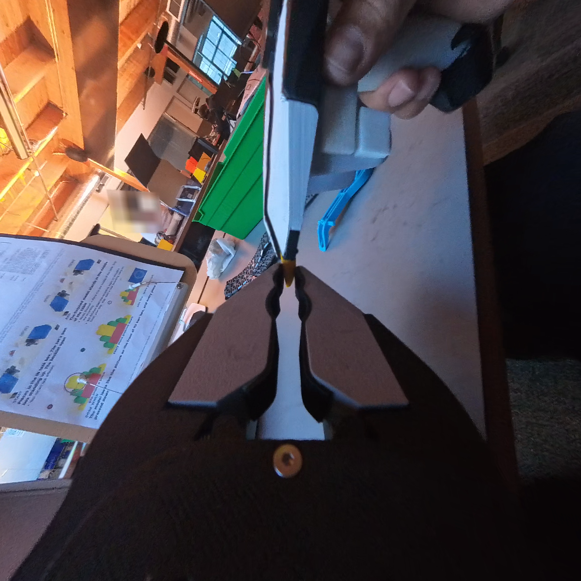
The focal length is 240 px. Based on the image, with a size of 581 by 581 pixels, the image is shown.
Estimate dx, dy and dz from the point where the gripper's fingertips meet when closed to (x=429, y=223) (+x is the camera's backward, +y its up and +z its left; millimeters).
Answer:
(-6, 29, -91)

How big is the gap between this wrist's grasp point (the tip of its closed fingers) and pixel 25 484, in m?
0.550

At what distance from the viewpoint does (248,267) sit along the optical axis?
0.389 m

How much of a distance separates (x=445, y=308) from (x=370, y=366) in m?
0.081

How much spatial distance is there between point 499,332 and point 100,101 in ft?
22.053

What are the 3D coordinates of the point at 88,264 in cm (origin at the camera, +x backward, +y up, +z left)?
(-46.1, 4.8, 38.2)

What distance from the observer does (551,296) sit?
0.168 m

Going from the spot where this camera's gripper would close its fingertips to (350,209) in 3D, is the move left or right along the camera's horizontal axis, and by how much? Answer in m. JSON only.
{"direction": "right", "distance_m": 0.059}

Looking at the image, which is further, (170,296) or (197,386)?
(170,296)

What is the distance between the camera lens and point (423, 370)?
0.240 ft

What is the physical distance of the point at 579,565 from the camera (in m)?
0.086

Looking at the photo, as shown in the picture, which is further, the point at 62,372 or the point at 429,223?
the point at 62,372

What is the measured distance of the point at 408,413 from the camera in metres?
0.062

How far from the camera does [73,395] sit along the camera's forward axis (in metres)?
0.378

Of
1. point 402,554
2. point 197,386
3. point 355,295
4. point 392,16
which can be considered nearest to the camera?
point 402,554

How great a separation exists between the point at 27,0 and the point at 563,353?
6271mm

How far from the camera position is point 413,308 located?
0.472 ft

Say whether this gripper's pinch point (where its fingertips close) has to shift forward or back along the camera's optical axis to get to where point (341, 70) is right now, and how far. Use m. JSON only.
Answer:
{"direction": "back", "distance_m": 0.056}

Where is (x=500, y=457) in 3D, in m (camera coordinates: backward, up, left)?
(-0.092, -0.063, -0.079)

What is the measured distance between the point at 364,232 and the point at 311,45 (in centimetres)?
13.6

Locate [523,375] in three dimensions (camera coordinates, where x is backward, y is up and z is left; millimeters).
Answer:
(-598, -209, -570)

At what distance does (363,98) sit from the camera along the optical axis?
12.6cm

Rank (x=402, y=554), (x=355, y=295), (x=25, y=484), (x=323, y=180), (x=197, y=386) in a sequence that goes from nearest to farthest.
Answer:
1. (x=402, y=554)
2. (x=197, y=386)
3. (x=323, y=180)
4. (x=355, y=295)
5. (x=25, y=484)

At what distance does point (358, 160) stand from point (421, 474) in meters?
0.122

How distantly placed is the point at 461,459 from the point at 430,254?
12.2 cm

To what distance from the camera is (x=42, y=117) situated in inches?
177.24

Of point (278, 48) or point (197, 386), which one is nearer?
point (197, 386)
